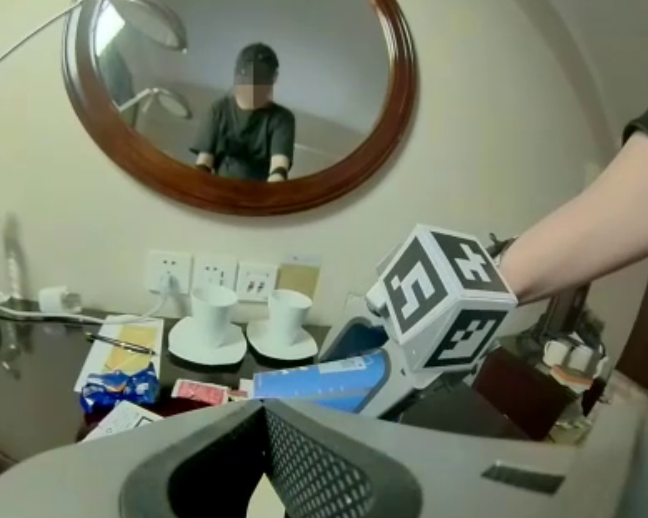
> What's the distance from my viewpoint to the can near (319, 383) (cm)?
The camera is 24.2 cm from the can near (319, 383).
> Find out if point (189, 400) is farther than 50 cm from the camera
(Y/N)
N
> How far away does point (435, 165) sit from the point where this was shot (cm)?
Around 70.5 cm.
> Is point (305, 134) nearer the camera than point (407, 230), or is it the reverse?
Point (305, 134), it seems.
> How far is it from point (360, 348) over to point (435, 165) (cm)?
~62.0 cm
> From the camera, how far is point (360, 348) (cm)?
Somewhere near 29.1 cm.
